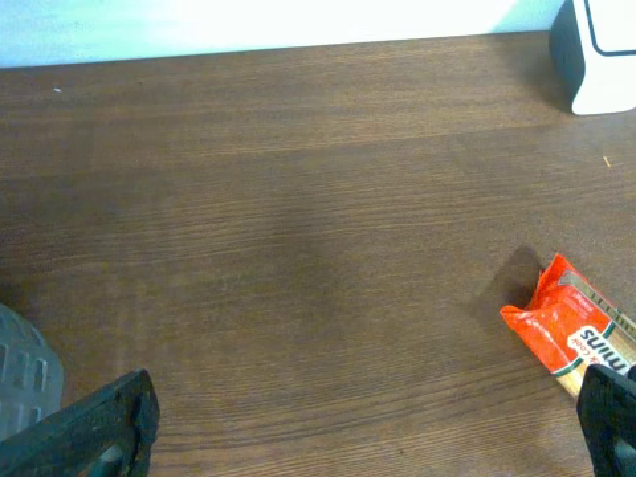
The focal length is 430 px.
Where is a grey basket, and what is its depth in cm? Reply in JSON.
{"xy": [3, 365], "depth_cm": 25.8}
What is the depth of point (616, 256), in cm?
41.6
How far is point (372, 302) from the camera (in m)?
0.380
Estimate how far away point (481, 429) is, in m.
0.340
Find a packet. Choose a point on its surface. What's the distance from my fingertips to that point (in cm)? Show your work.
Where the fingertips would meet: pixel (367, 392), depth ≈ 9.5 cm
Packet: pixel (574, 329), depth ≈ 33.3 cm
Ahead = object depth − fingertip depth = 33.3 − 9.5 = 23.8 cm
Right of the fingertips ≈ 15.9 cm
Down from the fingertips ≈ 3.6 cm
Total distance = √(ahead² + right² + down²) = √(23.8² + 15.9² + 3.6²) = 28.8 cm
